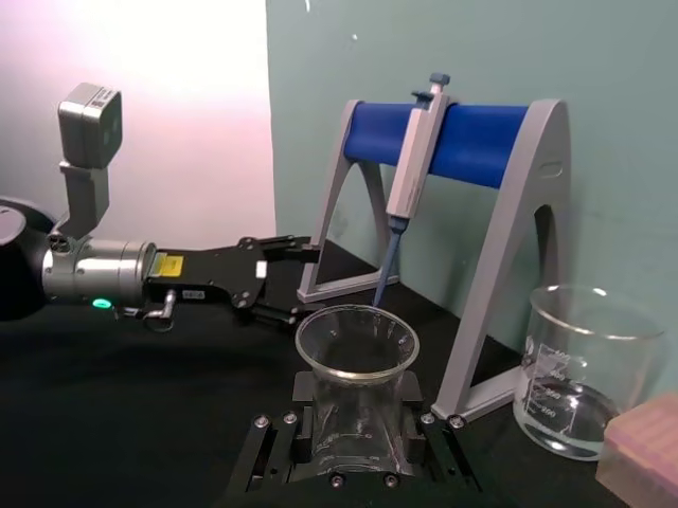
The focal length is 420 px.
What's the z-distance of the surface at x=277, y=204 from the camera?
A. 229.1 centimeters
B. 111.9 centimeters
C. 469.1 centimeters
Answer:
B
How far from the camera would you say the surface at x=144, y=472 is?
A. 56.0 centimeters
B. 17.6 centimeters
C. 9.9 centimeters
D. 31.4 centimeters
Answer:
D
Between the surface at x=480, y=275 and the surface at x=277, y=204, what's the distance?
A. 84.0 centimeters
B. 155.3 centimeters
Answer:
A
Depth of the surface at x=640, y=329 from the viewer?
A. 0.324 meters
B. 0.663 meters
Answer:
A
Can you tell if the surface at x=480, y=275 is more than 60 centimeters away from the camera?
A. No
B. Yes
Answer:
A
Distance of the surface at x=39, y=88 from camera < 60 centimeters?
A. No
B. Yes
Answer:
A
